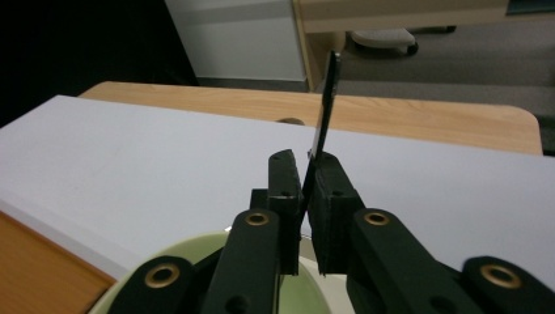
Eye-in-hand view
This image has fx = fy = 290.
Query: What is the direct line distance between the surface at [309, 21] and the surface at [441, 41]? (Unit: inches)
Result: 34 in
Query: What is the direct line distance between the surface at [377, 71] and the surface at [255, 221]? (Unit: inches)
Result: 65 in
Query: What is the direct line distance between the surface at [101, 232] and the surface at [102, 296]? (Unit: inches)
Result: 3 in
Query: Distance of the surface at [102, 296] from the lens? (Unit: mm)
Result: 212 mm
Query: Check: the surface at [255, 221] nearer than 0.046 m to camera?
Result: no
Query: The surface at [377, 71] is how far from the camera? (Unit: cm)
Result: 154 cm
